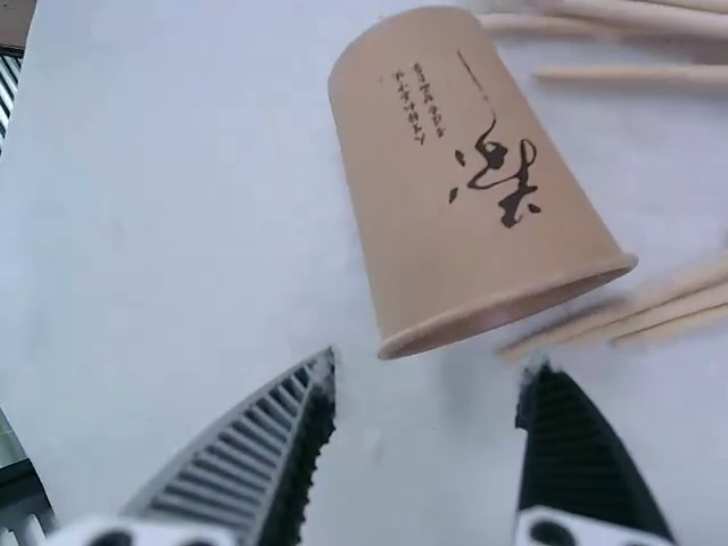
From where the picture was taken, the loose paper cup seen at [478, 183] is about 11.0cm away.
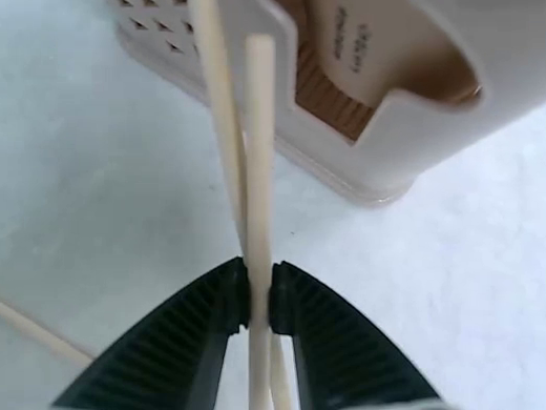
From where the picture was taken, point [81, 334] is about 19.4cm away.
